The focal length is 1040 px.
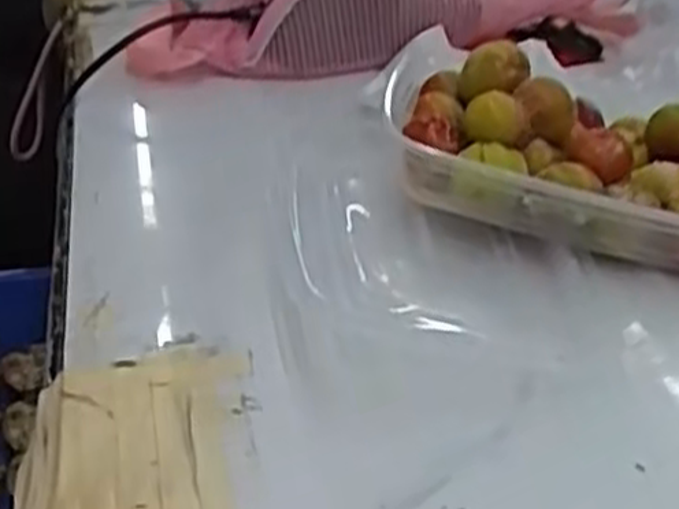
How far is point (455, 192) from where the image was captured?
49.6cm

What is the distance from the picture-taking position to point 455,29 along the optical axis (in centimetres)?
72.4

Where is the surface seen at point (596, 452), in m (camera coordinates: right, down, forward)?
(0.097, 0.075, 0.392)

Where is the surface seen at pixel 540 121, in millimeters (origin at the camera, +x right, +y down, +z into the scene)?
(99, -66, 513)

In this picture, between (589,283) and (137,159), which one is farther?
(137,159)

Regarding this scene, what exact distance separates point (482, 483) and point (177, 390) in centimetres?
12.5

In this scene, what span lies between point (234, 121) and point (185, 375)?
1.089 feet

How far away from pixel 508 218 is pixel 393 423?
0.455 ft

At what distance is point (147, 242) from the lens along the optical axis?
2.622ft

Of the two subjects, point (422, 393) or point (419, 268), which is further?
point (419, 268)

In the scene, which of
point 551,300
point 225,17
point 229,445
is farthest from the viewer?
point 225,17

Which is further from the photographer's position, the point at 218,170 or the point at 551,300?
the point at 218,170

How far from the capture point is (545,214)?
491 mm

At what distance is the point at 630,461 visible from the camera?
38.9cm

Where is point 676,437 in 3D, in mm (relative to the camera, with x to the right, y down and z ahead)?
(130, 70, 397)

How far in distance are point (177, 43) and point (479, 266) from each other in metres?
0.31

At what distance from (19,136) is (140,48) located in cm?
18.0

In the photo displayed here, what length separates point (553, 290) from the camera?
1.524 ft

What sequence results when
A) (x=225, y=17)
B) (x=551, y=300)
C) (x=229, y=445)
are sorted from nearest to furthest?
(x=229, y=445) < (x=551, y=300) < (x=225, y=17)

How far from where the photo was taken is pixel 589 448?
39.3cm

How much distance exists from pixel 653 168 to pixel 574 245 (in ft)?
0.19

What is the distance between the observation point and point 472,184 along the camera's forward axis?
0.48 meters

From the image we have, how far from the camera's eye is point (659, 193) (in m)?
0.50
